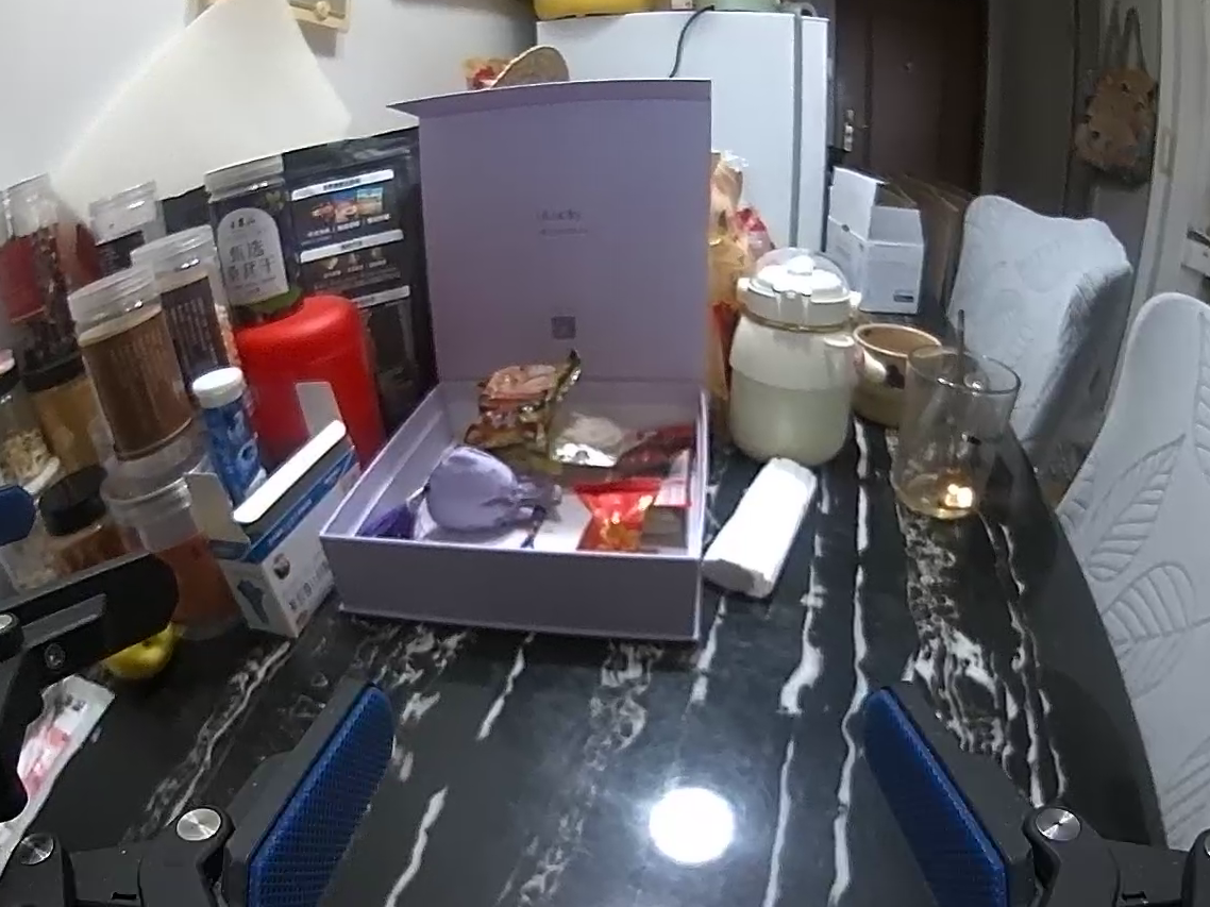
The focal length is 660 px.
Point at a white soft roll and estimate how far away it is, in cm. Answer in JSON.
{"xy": [767, 525], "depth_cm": 41.9}
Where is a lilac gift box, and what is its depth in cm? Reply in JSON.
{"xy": [517, 584], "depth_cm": 35.2}
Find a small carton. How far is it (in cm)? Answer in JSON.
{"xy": [285, 543], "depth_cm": 35.1}
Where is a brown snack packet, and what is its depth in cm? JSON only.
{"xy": [525, 405], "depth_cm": 43.9}
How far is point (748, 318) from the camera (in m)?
0.47
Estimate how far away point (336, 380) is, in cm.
41.9
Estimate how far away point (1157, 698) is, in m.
0.31
